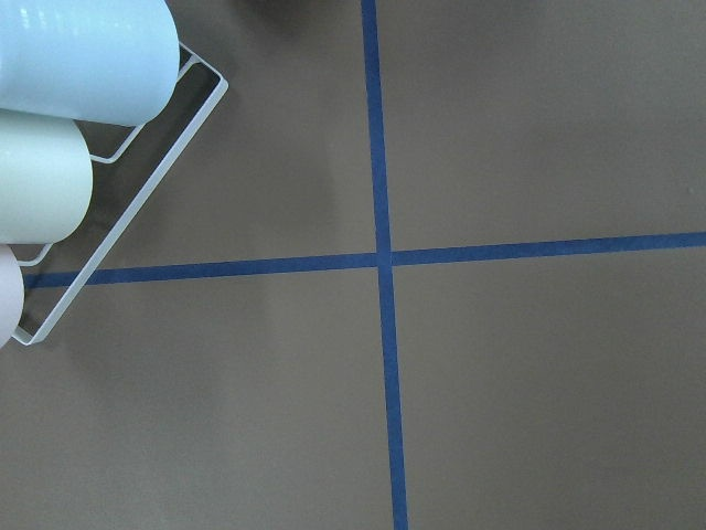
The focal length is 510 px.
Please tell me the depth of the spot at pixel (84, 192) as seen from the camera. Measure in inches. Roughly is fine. Roughly 10 inches.
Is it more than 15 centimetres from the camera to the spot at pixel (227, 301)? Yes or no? Yes.
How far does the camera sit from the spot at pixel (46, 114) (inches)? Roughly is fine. Roughly 9 inches.
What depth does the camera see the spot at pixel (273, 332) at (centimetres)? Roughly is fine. Roughly 35 centimetres.
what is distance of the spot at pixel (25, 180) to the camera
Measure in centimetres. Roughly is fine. Roughly 24 centimetres.
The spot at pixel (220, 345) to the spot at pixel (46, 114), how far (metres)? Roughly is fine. Roughly 0.18 metres.
